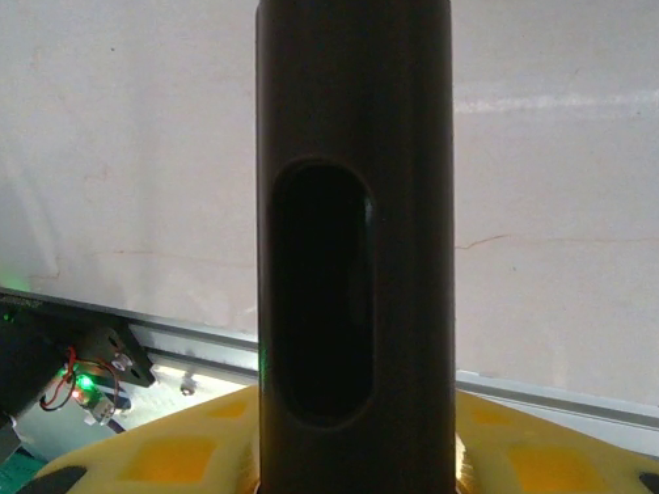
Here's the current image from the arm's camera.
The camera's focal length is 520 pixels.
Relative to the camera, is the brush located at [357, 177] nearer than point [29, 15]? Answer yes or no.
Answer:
Yes.
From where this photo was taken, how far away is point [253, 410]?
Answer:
8.3 centimetres.
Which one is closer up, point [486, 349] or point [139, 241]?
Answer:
Point [486, 349].
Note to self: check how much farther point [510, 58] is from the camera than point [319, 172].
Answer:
9.0 centimetres.
